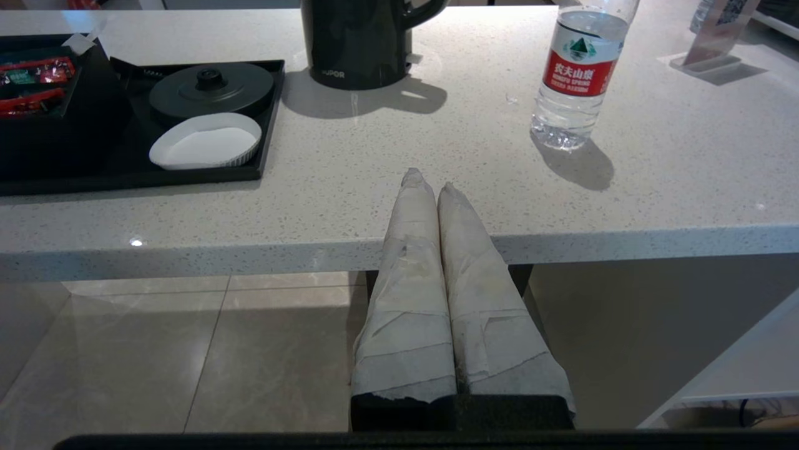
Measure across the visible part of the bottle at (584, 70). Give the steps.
Actual span ~ 5.9 cm
Endpoints: (547, 62), (610, 77)
Apparent span = sqrt((610 - 547)**2 + (77 - 62)**2) = 65 px
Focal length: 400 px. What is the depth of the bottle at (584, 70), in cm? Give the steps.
Depth = focal length * actual span / apparent span = 400 * 5.9 / 65 = 36.3 cm
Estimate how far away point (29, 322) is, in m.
1.158
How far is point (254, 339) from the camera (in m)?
1.232
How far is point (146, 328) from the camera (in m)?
1.250
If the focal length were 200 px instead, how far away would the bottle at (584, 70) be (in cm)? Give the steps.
Depth = focal length * actual span / apparent span = 200 * 5.9 / 65 = 18.2 cm
